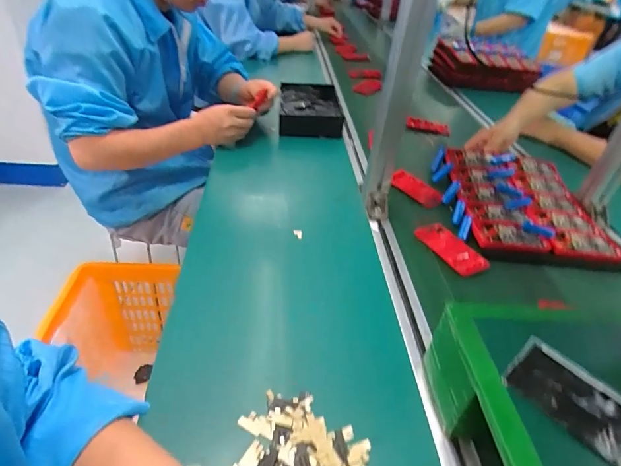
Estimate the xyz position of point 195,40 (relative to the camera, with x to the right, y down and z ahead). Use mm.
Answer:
(-311, -521, 1058)

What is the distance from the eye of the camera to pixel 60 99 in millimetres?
742

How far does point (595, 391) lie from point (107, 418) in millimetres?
410

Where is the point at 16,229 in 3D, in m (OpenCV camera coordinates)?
(-1.441, -0.018, 1.918)

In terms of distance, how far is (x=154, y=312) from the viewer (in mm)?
1118

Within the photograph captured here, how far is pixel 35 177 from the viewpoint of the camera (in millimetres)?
1858

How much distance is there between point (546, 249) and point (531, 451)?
0.440 meters

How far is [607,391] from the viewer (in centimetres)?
34.0

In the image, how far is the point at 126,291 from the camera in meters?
1.075

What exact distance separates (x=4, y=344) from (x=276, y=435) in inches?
9.82

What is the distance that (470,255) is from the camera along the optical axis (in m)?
0.639

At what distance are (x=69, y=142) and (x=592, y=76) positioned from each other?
122.8 centimetres

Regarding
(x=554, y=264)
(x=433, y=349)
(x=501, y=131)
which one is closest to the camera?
(x=433, y=349)

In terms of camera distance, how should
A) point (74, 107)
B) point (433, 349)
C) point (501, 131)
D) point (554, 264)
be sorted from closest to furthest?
point (433, 349), point (554, 264), point (74, 107), point (501, 131)

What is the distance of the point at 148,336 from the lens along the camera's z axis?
3.878ft

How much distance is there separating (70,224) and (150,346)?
109.4 centimetres

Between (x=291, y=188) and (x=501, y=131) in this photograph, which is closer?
(x=501, y=131)

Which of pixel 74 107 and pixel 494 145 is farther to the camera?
pixel 494 145

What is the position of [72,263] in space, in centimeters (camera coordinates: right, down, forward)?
(-121.8, 15.7, 200.5)

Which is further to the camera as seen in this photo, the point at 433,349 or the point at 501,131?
the point at 501,131

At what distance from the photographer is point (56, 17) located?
0.733 meters

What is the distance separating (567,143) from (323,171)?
2.230ft

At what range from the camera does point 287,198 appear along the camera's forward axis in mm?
1082
